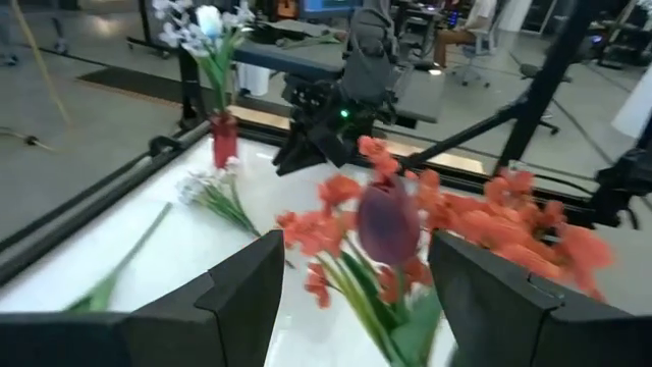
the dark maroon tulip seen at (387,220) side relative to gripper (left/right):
Right
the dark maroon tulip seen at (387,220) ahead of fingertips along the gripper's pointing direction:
5.3 centimeters
